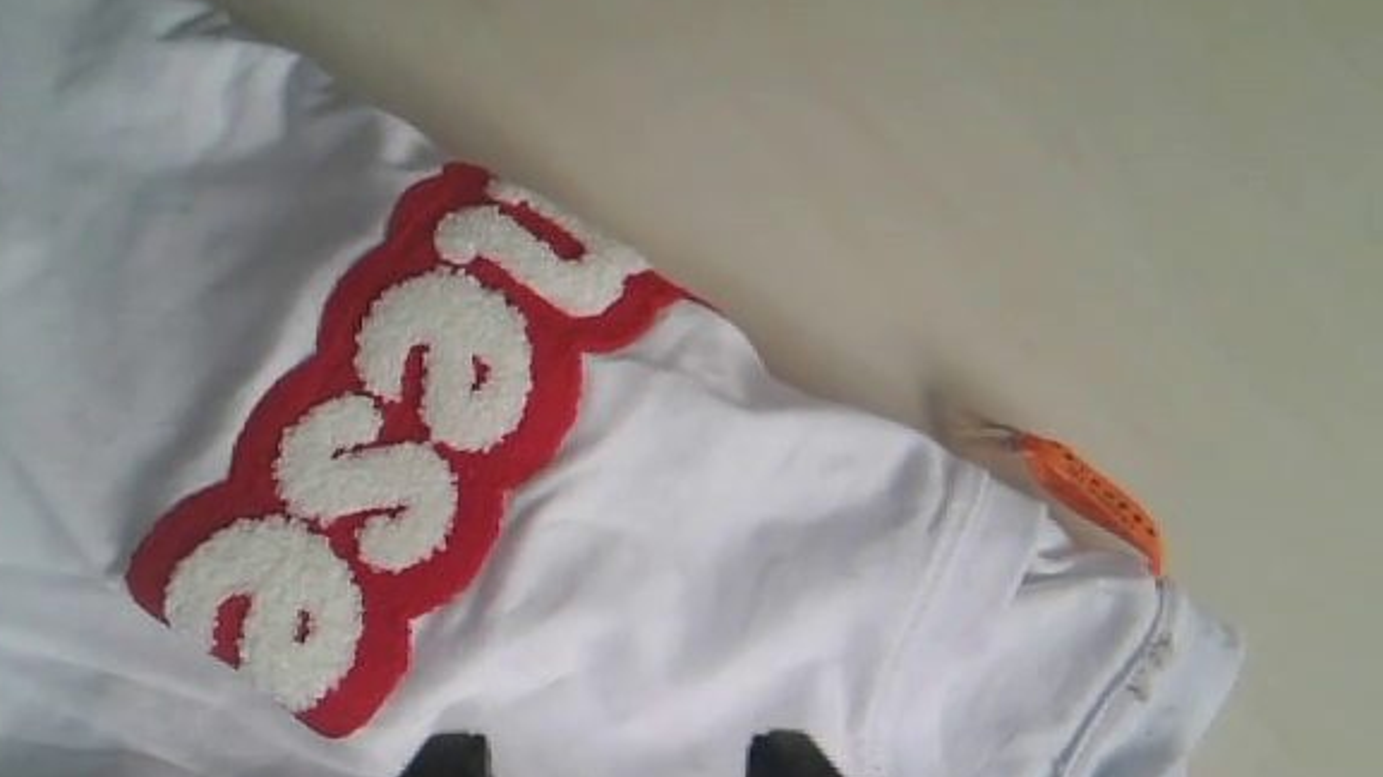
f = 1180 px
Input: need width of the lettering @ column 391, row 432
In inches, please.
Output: 2.4
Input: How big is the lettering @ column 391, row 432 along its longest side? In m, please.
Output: 0.130
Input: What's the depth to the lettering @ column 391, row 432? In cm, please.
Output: 27.7
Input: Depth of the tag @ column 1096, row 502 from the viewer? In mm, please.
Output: 313
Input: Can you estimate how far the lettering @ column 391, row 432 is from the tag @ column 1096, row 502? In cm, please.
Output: 18.3
